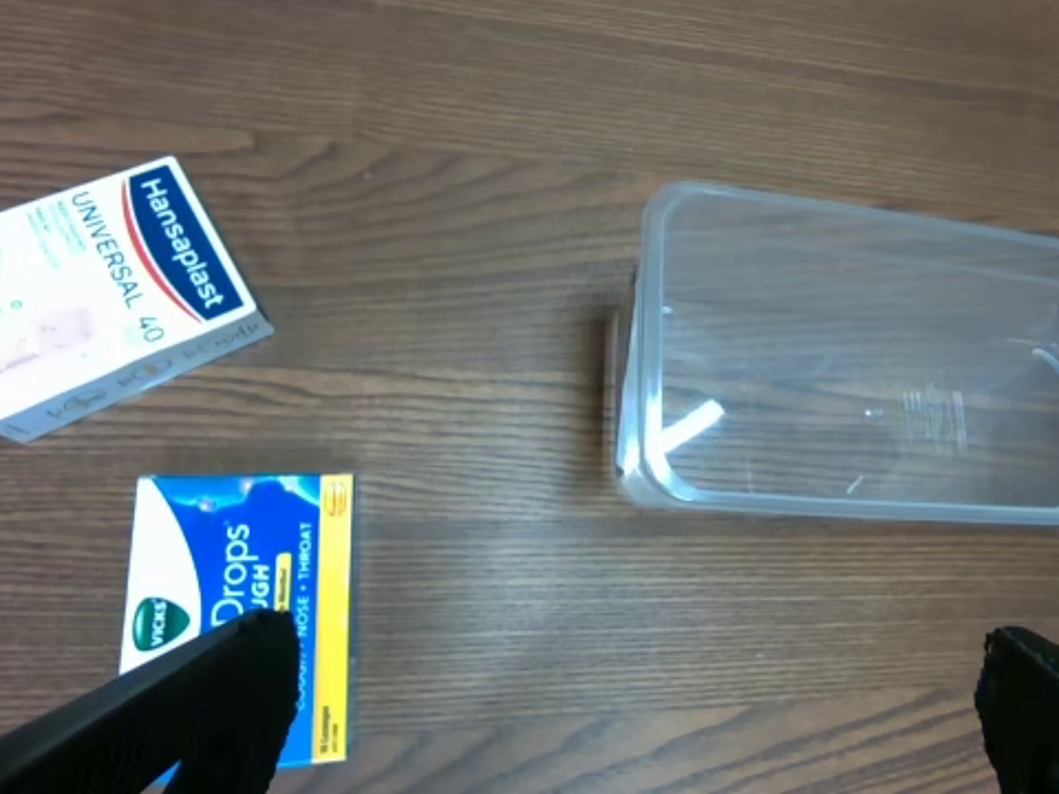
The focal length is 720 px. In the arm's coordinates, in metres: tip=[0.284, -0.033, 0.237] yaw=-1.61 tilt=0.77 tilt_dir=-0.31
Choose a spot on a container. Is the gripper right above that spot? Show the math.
Container: pixel (890, 365)
Where the gripper would land: (492, 615)
Offset right in the image: about 0.217 m
Offset up in the image: about 0.141 m
Image right, in the arm's axes = (cos(yaw), sin(yaw)) = (cos(-1.61), sin(-1.61)) = (-0.039, -0.999)
Image up, in the arm's axes = (-sin(yaw), cos(yaw)) = (0.999, -0.039)
Move = offset right * image right + offset up * image up = 0.217 * (-0.039, -0.999) + 0.141 * (0.999, -0.039) = (0.132, -0.222) m
Target = tip + move = (0.284, -0.033) + (0.132, -0.222) = (0.416, -0.255) m
Length of the move = sqrt(0.132^2 + (-0.222)^2) = 0.258 m
Lined up (within 0.02 m)? 0.258 >= 0.02, so no
